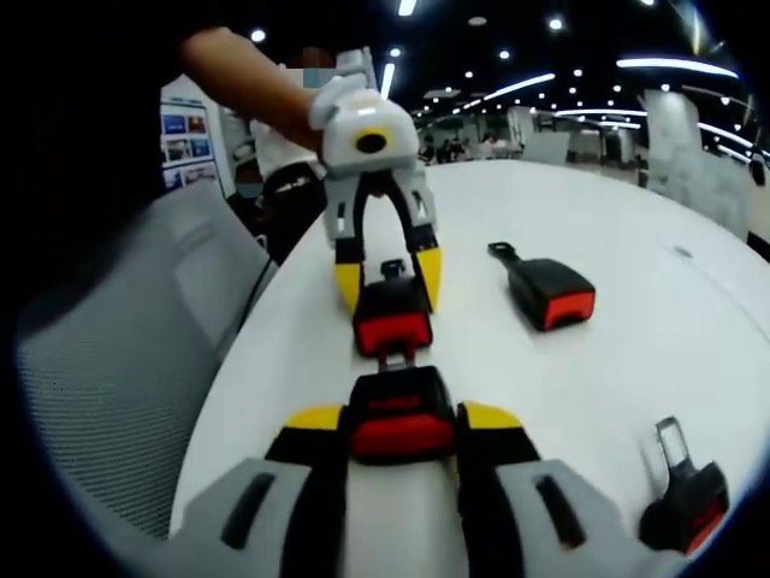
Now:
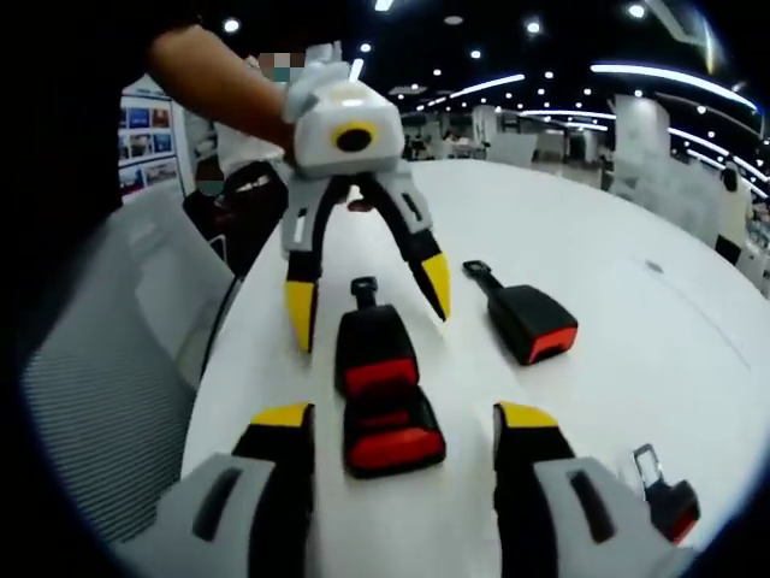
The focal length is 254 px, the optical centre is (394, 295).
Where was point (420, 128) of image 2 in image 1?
[457, 131]
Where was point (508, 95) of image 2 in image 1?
[541, 96]
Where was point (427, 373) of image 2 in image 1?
[444, 337]
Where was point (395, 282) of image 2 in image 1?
hidden
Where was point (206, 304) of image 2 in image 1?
[243, 283]
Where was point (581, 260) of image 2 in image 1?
[607, 244]
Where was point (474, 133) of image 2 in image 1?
[511, 134]
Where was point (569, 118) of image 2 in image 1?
[603, 117]
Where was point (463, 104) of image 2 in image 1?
[498, 105]
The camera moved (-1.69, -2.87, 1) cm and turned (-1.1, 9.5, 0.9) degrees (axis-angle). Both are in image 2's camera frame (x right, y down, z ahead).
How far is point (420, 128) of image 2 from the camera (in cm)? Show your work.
Same point in image 1: (457, 131)
Lens distortion: too large to triangulate
Estimated depth ~ 510.3 cm
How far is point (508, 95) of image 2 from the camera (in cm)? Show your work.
Same point in image 1: (541, 96)
Lens distortion: too large to triangulate
Estimated depth ~ 404.8 cm
